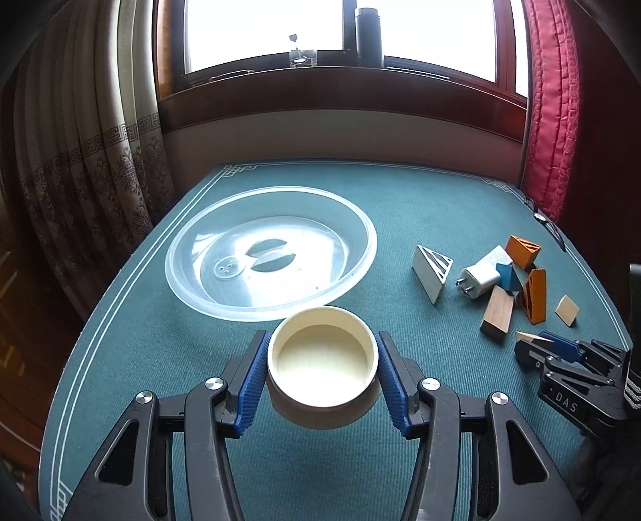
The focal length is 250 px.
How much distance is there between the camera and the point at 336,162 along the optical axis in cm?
50.4

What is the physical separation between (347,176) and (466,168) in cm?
36.3

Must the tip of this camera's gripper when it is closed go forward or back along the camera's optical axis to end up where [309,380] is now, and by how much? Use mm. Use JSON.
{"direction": "back", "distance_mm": 27}

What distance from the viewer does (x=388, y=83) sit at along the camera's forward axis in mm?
432

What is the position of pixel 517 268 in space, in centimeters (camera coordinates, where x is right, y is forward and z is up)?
(25.9, 24.9, 0.3)

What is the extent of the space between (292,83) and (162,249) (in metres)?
0.47

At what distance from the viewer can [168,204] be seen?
62.6cm

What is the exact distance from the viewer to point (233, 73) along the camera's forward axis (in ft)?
1.45

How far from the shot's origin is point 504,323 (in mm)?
176

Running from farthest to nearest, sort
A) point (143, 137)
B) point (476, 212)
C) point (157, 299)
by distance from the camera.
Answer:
point (143, 137) → point (476, 212) → point (157, 299)

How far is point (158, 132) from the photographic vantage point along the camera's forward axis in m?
0.49

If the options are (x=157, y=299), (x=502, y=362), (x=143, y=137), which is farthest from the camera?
(x=143, y=137)

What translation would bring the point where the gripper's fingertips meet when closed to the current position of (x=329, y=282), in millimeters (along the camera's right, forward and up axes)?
(9, 108, 24)

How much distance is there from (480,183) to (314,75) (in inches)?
17.96

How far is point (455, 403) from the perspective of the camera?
6.3cm

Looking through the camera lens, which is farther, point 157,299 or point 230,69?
point 230,69

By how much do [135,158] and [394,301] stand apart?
0.73 meters

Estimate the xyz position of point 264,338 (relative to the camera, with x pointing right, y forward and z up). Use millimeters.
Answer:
(-26, 109, -31)

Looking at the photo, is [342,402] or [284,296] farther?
[284,296]

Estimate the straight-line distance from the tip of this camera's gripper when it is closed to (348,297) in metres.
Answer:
0.10

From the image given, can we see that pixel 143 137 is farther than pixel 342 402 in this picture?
Yes

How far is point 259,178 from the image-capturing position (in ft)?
1.47

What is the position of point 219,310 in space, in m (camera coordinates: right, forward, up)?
(-0.075, 0.170, -0.029)

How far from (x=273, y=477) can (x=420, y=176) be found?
0.53m

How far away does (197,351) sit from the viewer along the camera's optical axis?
18.0 cm

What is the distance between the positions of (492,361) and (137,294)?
0.37 meters

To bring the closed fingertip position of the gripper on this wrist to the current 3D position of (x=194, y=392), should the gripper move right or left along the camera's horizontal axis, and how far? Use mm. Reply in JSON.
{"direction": "left", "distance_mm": 42}
